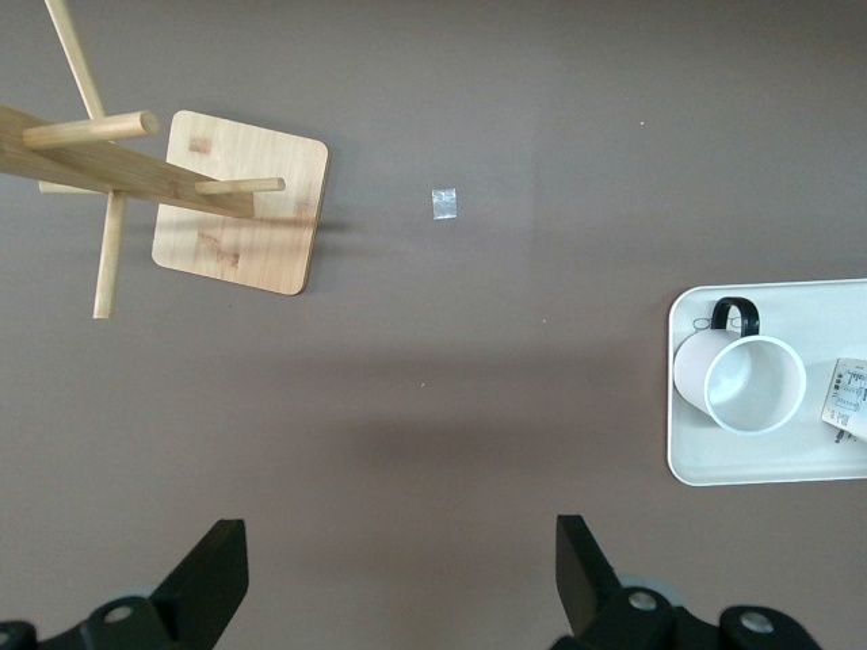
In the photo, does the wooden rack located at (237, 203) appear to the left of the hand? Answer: yes
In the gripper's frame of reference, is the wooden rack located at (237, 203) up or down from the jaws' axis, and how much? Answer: 152 millimetres up
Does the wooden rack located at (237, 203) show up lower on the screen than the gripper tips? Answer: no
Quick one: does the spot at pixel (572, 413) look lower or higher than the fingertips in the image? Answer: higher
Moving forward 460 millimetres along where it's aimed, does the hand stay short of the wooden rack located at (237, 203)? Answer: no
